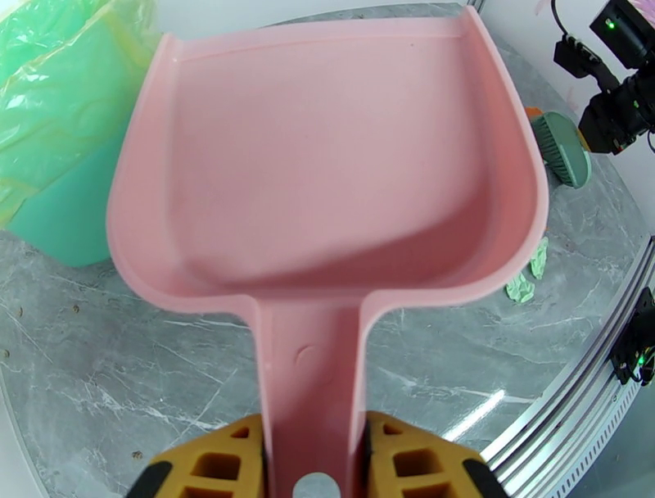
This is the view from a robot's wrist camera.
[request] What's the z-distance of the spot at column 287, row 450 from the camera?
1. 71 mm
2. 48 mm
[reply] 1
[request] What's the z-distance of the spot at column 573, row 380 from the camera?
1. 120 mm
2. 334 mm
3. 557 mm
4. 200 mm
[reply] 2
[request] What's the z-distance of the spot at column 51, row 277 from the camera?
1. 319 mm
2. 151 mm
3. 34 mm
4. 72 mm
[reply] 1
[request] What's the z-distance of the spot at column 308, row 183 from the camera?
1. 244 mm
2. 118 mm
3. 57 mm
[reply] 2
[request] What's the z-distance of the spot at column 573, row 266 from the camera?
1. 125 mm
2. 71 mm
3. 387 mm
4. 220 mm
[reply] 3
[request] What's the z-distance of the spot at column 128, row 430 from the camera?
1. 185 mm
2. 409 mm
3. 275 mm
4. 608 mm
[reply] 3
